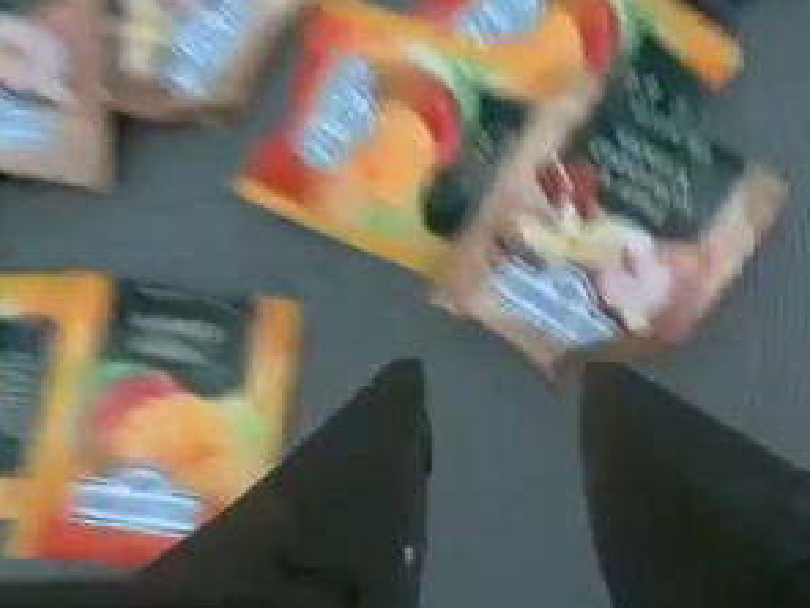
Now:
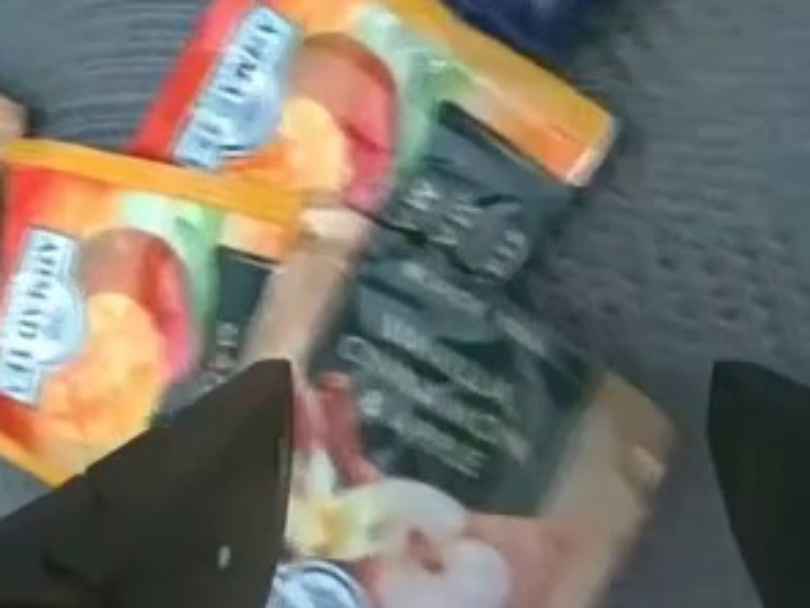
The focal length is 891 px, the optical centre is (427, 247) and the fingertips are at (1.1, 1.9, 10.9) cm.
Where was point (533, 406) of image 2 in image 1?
[702, 180]
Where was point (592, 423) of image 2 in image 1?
[735, 191]
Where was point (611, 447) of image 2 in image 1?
[745, 204]
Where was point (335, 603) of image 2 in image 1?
[571, 289]
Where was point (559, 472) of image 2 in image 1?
[711, 219]
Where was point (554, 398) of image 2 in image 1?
[715, 177]
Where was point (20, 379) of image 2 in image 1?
[320, 149]
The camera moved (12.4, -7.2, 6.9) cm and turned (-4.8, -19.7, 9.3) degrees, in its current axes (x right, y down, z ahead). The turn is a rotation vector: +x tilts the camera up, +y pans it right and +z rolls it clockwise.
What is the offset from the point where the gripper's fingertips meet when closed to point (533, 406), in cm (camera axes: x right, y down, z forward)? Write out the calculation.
Match in image 1: (702, 180)
Lens distortion: small
With the camera's turn undone = (702, 180) rotated by (4.8, 19.7, -9.3) degrees = (1075, 2)
Shift in x = 1075 - 533 = 542 px
Pixels from centre = 1075 - 427 = 648 px
Depth = (focal length * move right - pixels from centre * move ahead) / shift = (891 * 12.4 - 648 * 6.9) / 542 = (11048.4 - 4471.2) / 542 = 6577.2 / 542 = 12.1 cm
Right of the camera = (x - centre x) * depth / focal length = (533 - 427) * 12.1 / 891 = 1.4 cm
Down from the camera = (y - centre y) * depth / focal length = (406 - 247) * 12.1 / 891 = 2.2 cm
Offset = (right, down, depth) - fingertips = (1.4, 2.2, 12.1) - (1.1, 1.9, 10.9) = (0.3, 0.3, 1.2) cm
Is that point where the fingertips would close? maybe
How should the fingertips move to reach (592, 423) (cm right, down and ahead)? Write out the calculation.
Match in image 1: (735, 191)
Lens distortion: small
With the camera's turn undone = (735, 191) rotated by (4.8, 19.7, -9.3) degrees = (1124, 6)
Shift in x = 1124 - 592 = 532 px
Pixels from centre = 1124 - 427 = 697 px
Depth = (focal length * move right - pixels from centre * move ahead) / shift = (891 * 12.4 - 697 * 6.9) / 532 = (11048.4 - 4809.3) / 532 = 6239.1 / 532 = 11.7 cm
Right of the camera = (x - centre x) * depth / focal length = (592 - 427) * 11.7 / 891 = 2.2 cm
Down from the camera = (y - centre y) * depth / focal length = (423 - 247) * 11.7 / 891 = 2.3 cm
Offset = (right, down, depth) - fingertips = (2.2, 2.3, 11.7) - (1.1, 1.9, 10.9) = (1.1, 0.4, 0.8) cm
Is that point where the fingertips would close? yes
